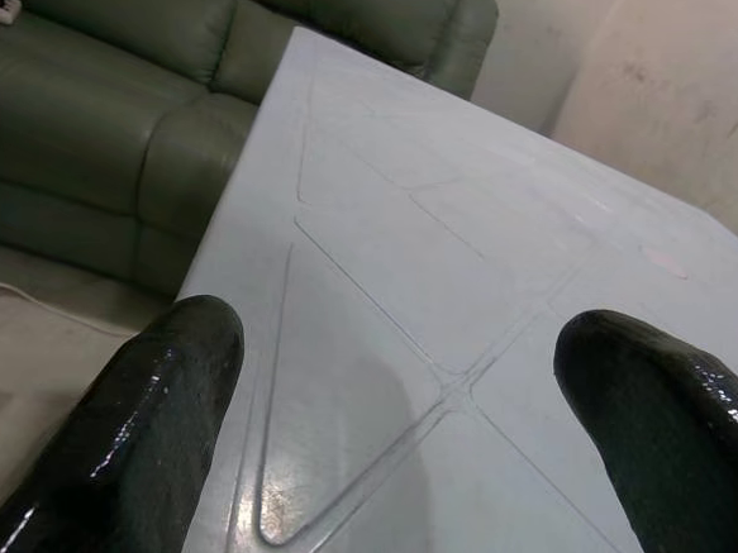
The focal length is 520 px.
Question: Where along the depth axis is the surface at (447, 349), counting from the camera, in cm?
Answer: 20.1 cm.

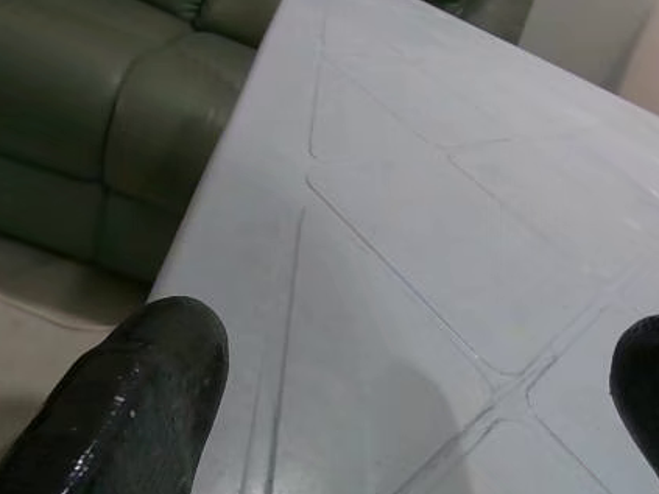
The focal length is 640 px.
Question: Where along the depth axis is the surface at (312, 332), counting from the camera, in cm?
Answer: 16.3 cm.

